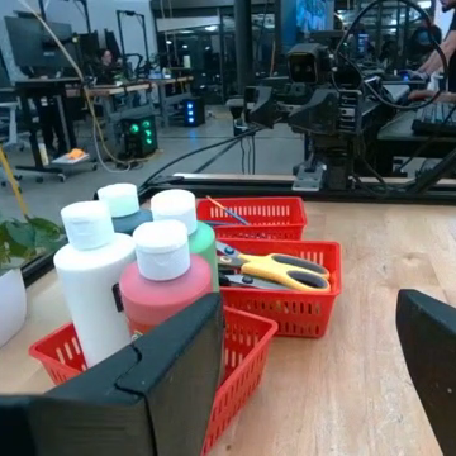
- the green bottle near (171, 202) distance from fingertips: 16.7 cm
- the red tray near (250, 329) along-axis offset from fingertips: 18.4 cm
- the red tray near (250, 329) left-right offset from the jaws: 2.6 cm to the left
